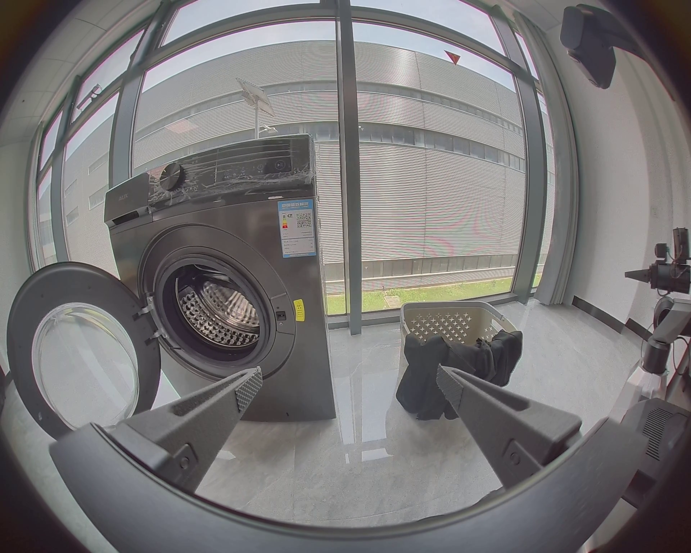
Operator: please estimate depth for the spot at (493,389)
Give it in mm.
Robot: I'd say 60 mm.
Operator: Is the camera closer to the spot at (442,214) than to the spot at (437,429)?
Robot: No.
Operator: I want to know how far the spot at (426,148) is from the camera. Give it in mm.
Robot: Roughly 881 mm from the viewpoint.
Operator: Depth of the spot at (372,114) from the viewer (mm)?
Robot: Maybe 784 mm.
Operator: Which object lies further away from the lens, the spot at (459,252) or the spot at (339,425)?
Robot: The spot at (459,252).
